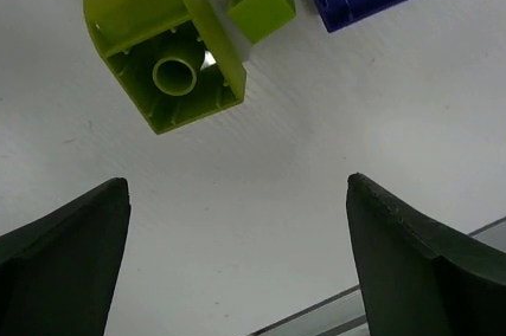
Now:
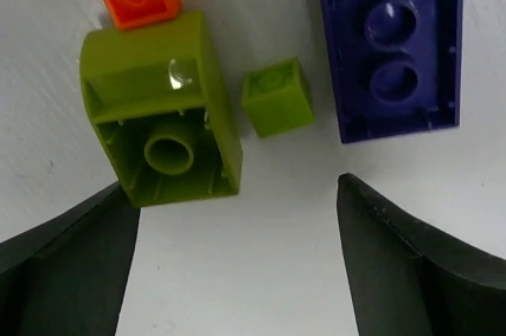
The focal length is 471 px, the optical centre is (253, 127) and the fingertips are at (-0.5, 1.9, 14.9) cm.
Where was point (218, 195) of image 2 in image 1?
[226, 107]
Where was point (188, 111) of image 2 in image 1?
[179, 27]
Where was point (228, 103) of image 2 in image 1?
[216, 21]
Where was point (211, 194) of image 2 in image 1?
[220, 107]
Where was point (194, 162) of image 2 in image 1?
[198, 79]
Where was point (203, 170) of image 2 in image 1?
[209, 86]
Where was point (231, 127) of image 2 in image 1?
[226, 44]
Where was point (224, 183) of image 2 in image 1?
[229, 93]
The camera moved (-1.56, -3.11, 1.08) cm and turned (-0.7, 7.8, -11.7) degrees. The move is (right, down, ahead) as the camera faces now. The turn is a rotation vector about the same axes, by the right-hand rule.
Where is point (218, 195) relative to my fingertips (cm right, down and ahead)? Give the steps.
In image 1: (226, 107)
Lens distortion: small
With the camera's turn undone = (226, 107) rotated by (0.7, -7.8, 11.7) degrees = (167, 89)
Parallax in y = 89 - 195 = -106 px
Pixels from centre = 89 - 127 = -38 px
Depth = (focal length · move down - pixels from centre · move ahead) / parallax = (471 · (-3.11) - (-38) · 1.08) / (-106) = (-1464.81 - (-41.04)) / (-106) = -1423.77 / (-106) = 13.4 cm
Right of the camera = (x - centre x) · depth / focal length = (218 - 253) · 13.4 / 471 = -1.0 cm
Down from the camera = (y - centre y) · depth / focal length = (195 - 127) · 13.4 / 471 = 1.9 cm
Offset = (right, down, depth) - fingertips = (-1.0, 1.9, 13.4) - (-0.5, 1.9, 14.9) = (-0.5, 0.0, -1.5) cm
Between the fingers? maybe
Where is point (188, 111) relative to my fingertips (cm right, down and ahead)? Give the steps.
In image 1: (179, 27)
Lens distortion: small
With the camera's turn undone = (179, 27) rotated by (0.7, -7.8, 11.7) degrees = (135, -2)
Parallax in y = -2 - 111 = -113 px
Pixels from centre = -2 - 127 = -129 px
Depth = (focal length · move down - pixels from centre · move ahead) / parallax = (471 · (-3.11) - (-129) · 1.08) / (-113) = (-1464.81 - (-139.32)) / (-113) = -1325.49 / (-113) = 11.7 cm
Right of the camera = (x - centre x) · depth / focal length = (188 - 253) · 11.7 / 471 = -1.6 cm
Down from the camera = (y - centre y) · depth / focal length = (111 - 127) · 11.7 / 471 = -0.4 cm
Offset = (right, down, depth) - fingertips = (-1.6, -0.4, 11.7) - (-0.5, 1.9, 14.9) = (-1.1, -2.3, -3.2) cm
Between the fingers? no
